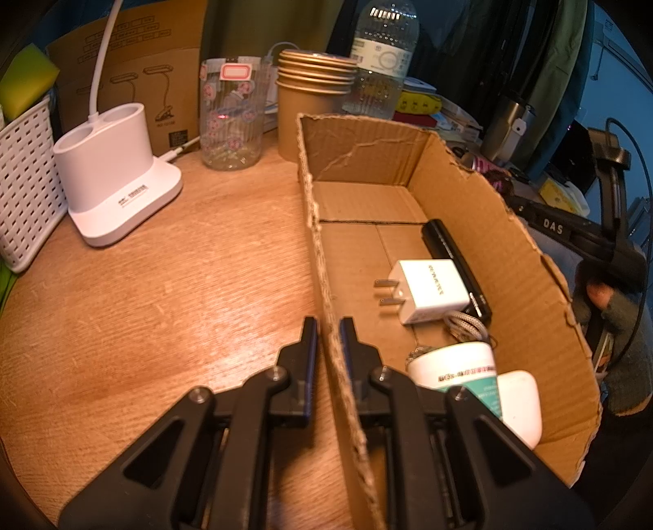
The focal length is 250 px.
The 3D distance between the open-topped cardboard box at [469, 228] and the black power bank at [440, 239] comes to 0.024 m.
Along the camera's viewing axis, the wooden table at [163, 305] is 0.121 m out.
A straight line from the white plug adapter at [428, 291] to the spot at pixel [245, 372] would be 0.107 m long.
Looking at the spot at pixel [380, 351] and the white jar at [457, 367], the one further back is the spot at pixel [380, 351].
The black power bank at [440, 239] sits 0.171 m from the camera.
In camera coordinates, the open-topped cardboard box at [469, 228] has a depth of 0.161 m.
